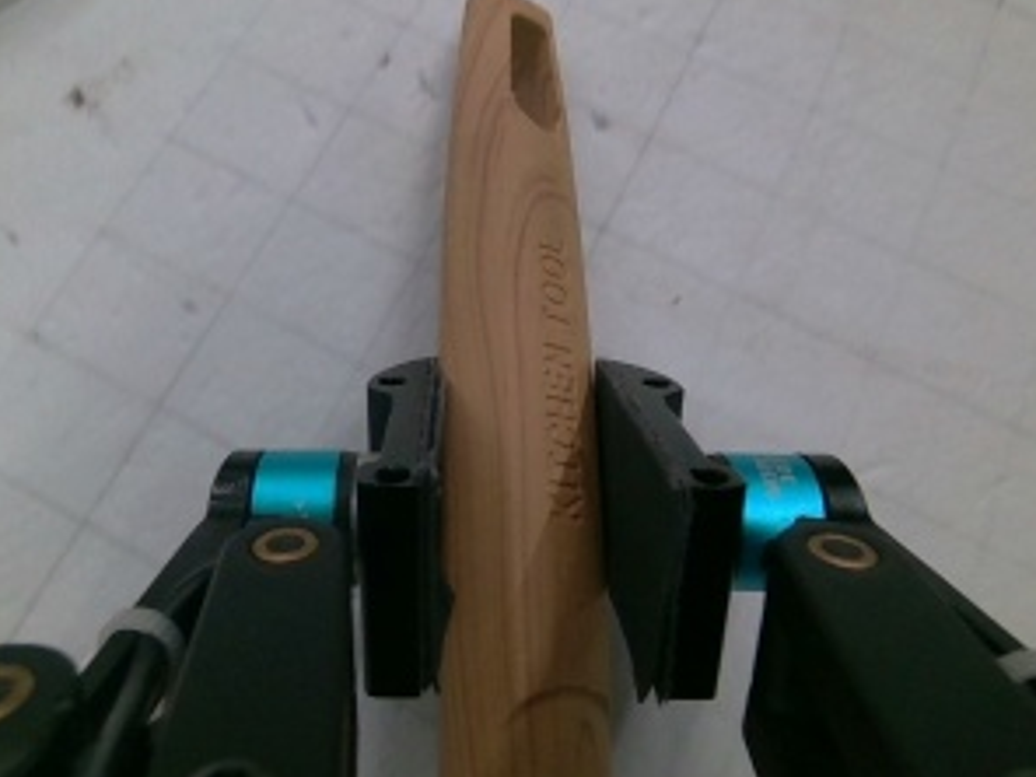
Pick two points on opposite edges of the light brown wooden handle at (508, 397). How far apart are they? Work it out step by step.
Actual span ~ 1.7 cm
Edges: (446, 397), (589, 397)
Span in the image = 589 - 446 = 143 px
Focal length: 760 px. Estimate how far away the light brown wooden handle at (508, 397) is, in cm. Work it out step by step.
Distance = focal length * actual span / span in the image = 760 * 1.7 / 143 = 9.0 cm
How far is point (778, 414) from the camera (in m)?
0.118
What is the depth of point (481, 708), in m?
0.078
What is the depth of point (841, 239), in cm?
12.6
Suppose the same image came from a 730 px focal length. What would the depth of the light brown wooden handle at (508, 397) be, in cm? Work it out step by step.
Distance = focal length * actual span / span in the image = 730 * 1.7 / 143 = 8.7 cm
